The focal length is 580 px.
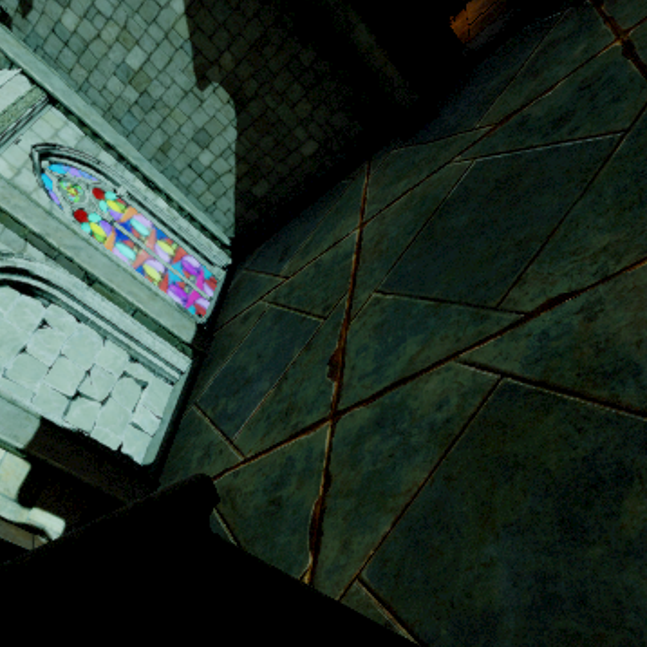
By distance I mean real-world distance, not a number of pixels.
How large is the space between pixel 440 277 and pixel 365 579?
11.8ft

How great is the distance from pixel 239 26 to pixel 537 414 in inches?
358

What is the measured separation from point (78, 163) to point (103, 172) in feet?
1.56

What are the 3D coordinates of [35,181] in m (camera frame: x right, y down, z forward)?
(-5.02, -2.42, 10.44)

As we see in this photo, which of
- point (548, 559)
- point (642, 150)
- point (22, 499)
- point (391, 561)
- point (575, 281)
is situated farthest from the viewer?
point (22, 499)

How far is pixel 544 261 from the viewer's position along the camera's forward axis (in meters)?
5.69

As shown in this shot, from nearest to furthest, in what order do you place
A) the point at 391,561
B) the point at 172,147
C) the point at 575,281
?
the point at 391,561, the point at 575,281, the point at 172,147

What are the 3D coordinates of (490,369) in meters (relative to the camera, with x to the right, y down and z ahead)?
(1.54, 0.44, 5.26)

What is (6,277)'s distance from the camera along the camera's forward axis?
371 inches

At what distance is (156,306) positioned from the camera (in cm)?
1076

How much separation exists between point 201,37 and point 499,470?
9.66 m

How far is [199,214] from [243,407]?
599 cm

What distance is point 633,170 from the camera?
18.4ft

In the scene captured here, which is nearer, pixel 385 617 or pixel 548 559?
pixel 548 559

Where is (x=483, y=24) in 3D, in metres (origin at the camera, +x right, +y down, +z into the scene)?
(3.03, -5.57, 11.32)

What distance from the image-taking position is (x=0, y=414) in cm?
774

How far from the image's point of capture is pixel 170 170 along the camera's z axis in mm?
12636

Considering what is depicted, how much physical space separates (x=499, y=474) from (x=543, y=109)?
17.4ft

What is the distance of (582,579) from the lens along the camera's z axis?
346 centimetres

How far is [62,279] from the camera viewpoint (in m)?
9.97

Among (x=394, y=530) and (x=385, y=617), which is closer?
(x=385, y=617)

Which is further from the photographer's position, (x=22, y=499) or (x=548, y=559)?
(x=22, y=499)

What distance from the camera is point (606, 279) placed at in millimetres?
4945
